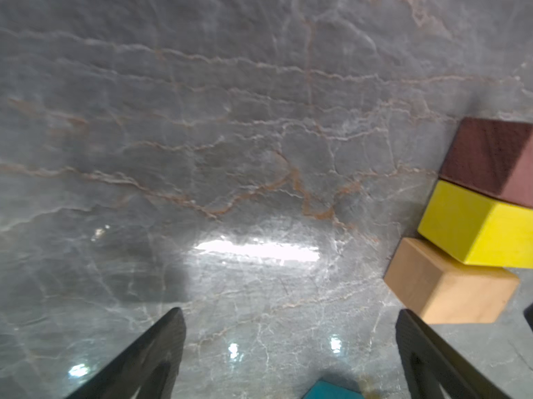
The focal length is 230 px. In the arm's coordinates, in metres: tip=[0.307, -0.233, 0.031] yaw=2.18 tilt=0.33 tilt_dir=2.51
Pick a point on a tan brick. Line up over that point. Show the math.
Tan brick: pixel (449, 283)
Where the gripper would land: (275, 285)
Gap right in the image ≈ 0.074 m
Gap up in the image ≈ 0.005 m
Image right, in the arm's axes = (cos(yaw), sin(yaw)) = (cos(2.18), sin(2.18)) = (-0.572, 0.820)
Image up, in the arm's axes = (-sin(yaw), cos(yaw)) = (-0.820, -0.572)
Move = gap right * image right + gap up * image up = 0.074 * (-0.572, 0.820) + 0.005 * (-0.820, -0.572) = (-0.046, 0.058) m
Target = tip + move = (0.307, -0.233) + (-0.046, 0.058) = (0.261, -0.175) m
Length of the move = sqrt((-0.046)^2 + 0.058^2) = 0.074 m
Lined up before moving (within 0.02 m)? 0.074 >= 0.02, so no
